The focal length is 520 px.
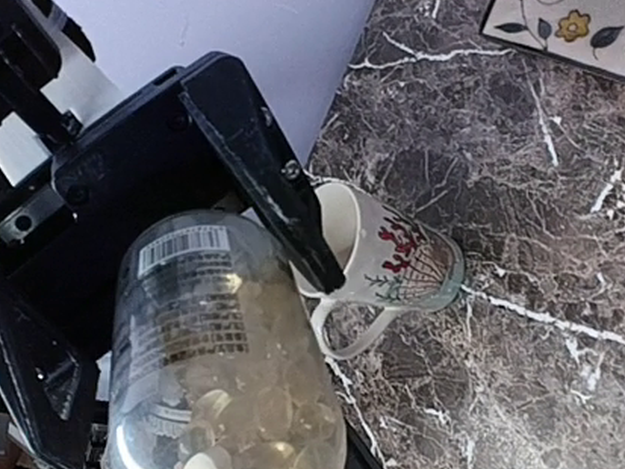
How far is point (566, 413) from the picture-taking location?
13.31 inches

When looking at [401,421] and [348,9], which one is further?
[348,9]

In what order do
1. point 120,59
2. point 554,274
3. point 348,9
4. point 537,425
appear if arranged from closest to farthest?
point 537,425, point 554,274, point 120,59, point 348,9

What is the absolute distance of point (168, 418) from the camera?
8.5 centimetres

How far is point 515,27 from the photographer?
443mm

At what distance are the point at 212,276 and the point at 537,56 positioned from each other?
1.415ft

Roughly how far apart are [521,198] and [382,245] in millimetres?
140

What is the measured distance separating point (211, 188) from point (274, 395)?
3.82 inches

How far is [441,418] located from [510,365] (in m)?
0.083

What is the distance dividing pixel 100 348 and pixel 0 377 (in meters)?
0.069

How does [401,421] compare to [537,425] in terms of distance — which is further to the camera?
[401,421]

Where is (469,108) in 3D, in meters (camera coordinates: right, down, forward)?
(0.158, -0.126, 0.493)

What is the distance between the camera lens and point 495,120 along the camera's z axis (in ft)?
1.523

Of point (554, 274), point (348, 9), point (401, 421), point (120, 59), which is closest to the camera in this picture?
point (554, 274)

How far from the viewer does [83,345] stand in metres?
0.173

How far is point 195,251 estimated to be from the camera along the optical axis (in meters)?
0.124

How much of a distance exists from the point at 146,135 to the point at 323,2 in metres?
0.597

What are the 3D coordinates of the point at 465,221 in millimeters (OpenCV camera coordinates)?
(142, -13, 470)

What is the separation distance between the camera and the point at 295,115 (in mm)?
723

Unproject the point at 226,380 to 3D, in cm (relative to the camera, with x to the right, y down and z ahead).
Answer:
(-1.5, 2.6, 9.1)

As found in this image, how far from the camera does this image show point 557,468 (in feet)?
1.079

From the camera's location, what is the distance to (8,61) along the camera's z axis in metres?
0.126

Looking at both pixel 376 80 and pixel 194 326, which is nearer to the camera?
pixel 194 326
